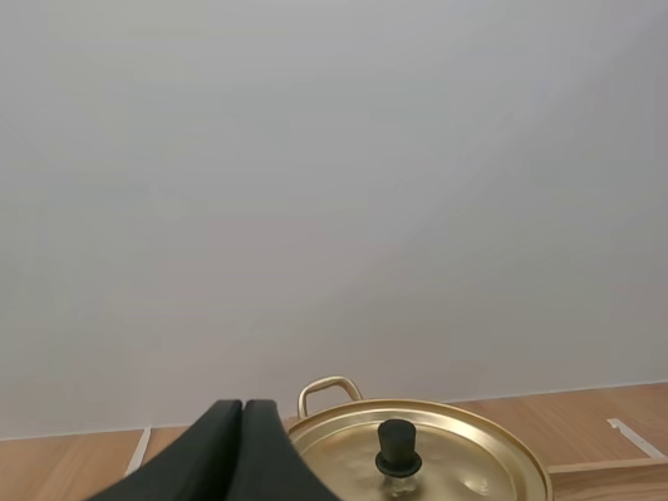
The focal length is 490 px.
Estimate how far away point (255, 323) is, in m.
0.478
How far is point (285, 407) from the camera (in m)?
0.506
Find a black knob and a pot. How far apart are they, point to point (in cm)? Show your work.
Black knob: at (396, 461), depth ≈ 28.6 cm
Pot: at (430, 470), depth ≈ 28.9 cm
Gap in the image plane ≈ 2.2 cm
Depth gap = 28.9 − 28.6 = 0.3 cm
Distance = √(gap in the image plane² + depth gap²) = √(2.2² + 0.3²) = 2.2 cm
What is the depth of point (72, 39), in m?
0.396
